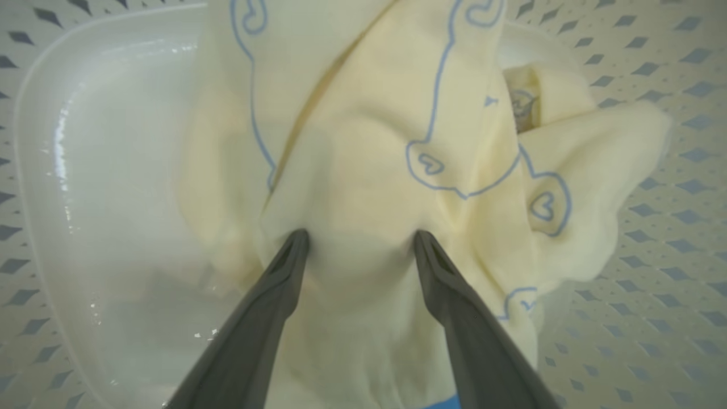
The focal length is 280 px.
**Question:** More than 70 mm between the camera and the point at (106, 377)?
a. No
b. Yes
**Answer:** b

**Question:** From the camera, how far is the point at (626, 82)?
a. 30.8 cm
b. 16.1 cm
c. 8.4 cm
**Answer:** b

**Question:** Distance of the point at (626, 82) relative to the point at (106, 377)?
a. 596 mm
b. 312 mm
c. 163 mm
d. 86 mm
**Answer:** b

